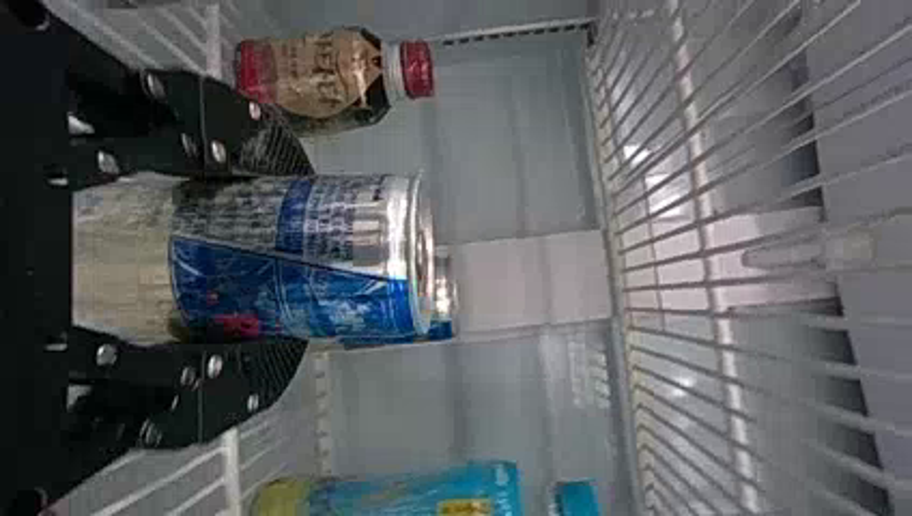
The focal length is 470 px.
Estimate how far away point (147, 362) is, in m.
0.101
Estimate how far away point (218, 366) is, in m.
0.121
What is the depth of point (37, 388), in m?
0.078
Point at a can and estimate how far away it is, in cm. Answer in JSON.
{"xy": [302, 263], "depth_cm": 13.0}
